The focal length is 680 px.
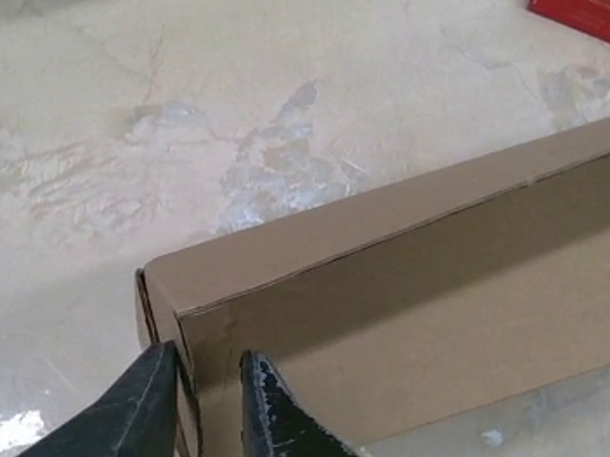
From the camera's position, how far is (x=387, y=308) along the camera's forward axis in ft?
0.64

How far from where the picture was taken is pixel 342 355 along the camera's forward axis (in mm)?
188

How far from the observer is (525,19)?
466 millimetres

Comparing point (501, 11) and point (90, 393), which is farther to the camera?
point (501, 11)

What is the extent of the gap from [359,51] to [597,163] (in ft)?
0.80

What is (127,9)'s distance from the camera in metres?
0.42

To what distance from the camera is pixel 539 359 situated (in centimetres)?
19.5

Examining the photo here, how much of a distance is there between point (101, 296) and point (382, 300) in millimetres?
205

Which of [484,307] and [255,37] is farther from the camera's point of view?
[255,37]

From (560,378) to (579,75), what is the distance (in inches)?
12.50

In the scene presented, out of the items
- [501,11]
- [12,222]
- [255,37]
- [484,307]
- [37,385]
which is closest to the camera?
[484,307]

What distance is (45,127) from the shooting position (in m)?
0.38

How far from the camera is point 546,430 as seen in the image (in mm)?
370

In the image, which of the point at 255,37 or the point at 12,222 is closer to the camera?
the point at 12,222

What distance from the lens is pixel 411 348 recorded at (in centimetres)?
19.1

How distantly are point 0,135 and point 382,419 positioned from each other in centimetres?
29.1

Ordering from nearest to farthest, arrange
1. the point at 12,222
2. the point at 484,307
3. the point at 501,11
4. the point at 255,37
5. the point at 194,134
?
1. the point at 484,307
2. the point at 12,222
3. the point at 194,134
4. the point at 255,37
5. the point at 501,11

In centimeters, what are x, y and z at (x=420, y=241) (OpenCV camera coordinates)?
(3.4, 0.4, 20.4)

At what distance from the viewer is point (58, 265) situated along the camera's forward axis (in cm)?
35.4

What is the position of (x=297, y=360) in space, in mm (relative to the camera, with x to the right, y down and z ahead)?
(-2, 36, 185)

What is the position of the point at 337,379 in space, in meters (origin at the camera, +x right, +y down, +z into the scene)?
(0.009, 0.042, 0.185)

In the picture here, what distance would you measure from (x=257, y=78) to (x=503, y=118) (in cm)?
15.6
